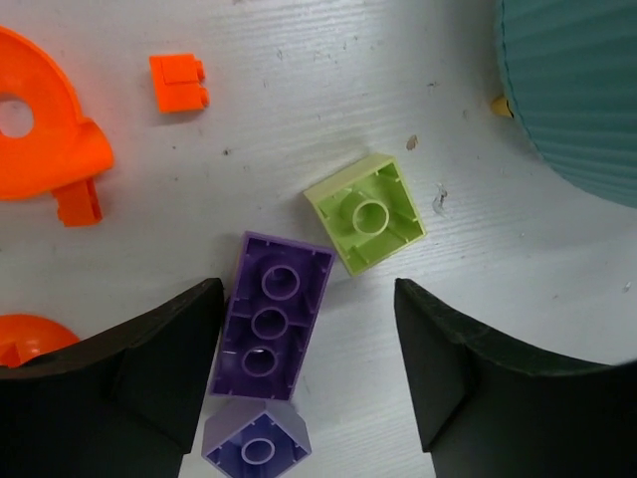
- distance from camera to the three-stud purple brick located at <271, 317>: 0.140 meters
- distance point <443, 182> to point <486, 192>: 0.021 meters
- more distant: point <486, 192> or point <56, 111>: point <486, 192>
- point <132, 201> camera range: 0.138 meters
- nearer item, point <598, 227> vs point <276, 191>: point <276, 191>
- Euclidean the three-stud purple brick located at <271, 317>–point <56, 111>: 0.093 meters
